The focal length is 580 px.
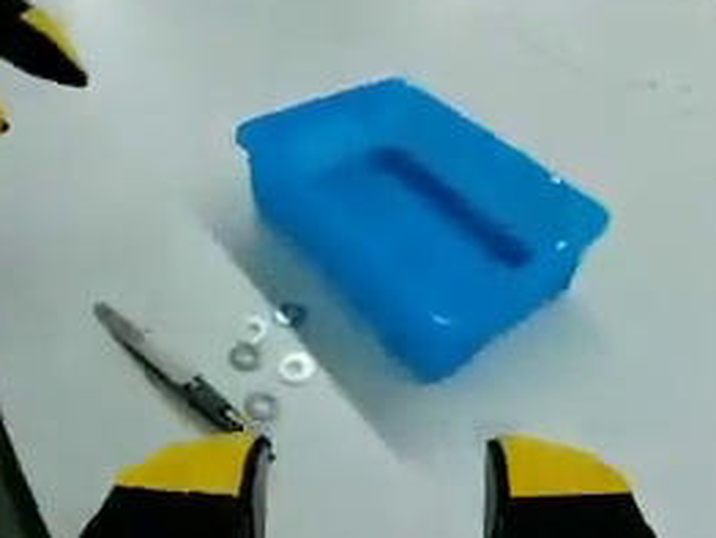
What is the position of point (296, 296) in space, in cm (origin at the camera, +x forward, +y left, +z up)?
(28.9, 3.1, -1.4)

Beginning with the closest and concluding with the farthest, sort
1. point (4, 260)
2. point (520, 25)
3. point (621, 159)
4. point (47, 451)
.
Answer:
point (47, 451)
point (4, 260)
point (621, 159)
point (520, 25)

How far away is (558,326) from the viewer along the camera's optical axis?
0.287 meters

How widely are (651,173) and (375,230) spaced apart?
0.227m

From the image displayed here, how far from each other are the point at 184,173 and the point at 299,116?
3.47 inches

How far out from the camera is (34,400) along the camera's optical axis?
0.750 ft

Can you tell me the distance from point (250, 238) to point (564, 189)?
6.68 inches

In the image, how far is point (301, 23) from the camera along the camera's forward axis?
539 millimetres

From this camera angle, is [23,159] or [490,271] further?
[23,159]

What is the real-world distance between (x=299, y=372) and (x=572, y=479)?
0.182 metres

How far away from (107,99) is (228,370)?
273mm

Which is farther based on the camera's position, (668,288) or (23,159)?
(23,159)

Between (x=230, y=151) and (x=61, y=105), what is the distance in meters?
0.159

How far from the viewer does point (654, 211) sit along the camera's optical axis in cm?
35.9

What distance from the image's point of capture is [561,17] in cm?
62.3

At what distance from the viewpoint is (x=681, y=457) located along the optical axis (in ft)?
0.757

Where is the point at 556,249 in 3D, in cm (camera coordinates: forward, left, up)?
(24.5, -8.7, 0.6)

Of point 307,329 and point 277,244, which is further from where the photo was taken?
point 277,244

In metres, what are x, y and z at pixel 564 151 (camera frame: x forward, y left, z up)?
(0.405, -0.154, 0.084)

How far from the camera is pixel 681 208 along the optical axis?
0.364 meters

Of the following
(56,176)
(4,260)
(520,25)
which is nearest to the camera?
(4,260)

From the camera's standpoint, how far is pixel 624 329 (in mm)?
286

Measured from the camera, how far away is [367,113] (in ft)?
1.145
